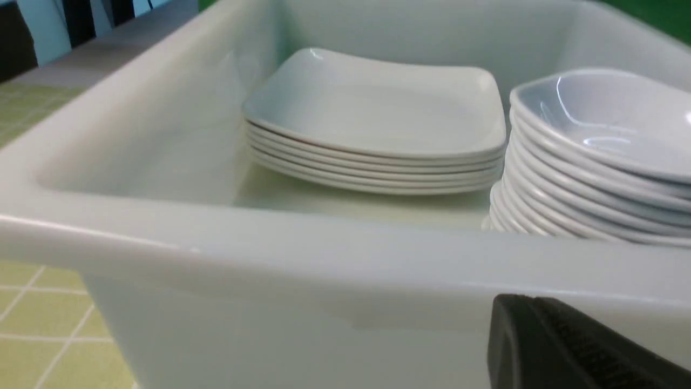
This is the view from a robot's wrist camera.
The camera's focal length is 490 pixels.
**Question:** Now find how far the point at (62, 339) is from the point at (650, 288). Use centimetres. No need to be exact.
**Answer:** 30 cm

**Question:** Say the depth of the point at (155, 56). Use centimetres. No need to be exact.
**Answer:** 30 cm

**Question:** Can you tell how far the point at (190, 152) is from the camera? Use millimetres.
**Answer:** 316 mm

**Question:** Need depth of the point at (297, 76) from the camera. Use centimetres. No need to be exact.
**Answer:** 52 cm

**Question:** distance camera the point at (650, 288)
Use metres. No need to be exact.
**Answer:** 0.14 m

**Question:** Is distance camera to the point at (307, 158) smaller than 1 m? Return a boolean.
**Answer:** True

